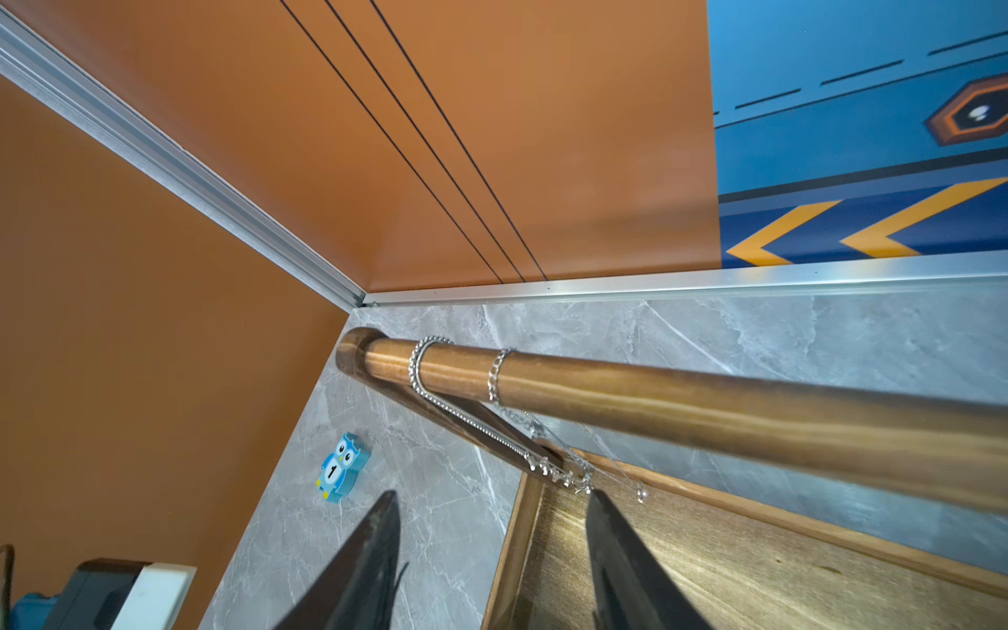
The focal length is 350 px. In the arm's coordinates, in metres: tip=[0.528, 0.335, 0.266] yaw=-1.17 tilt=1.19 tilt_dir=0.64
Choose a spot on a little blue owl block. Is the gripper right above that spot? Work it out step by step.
Little blue owl block: at (340, 466)
Spot straight below the gripper: (659, 572)
Gap right in the picture: about -0.358 m
Gap up in the picture: about 0.108 m
Picture right, in the arm's axes = (cos(yaw), sin(yaw)) = (cos(-1.17), sin(-1.17)) = (0.390, -0.921)
Picture up, in the arm's axes = (-sin(yaw), cos(yaw)) = (0.921, 0.390)
Move = gap right * picture right + gap up * picture up = -0.358 * (0.390, -0.921) + 0.108 * (0.921, 0.390) = (-0.040, 0.372) m
New position = tip + move = (0.528, 0.335) + (-0.040, 0.372) = (0.488, 0.707) m
Length of the move = sqrt((-0.040)^2 + 0.372^2) = 0.374 m
Lined up (within 0.02 m)? 0.374 >= 0.02, so no
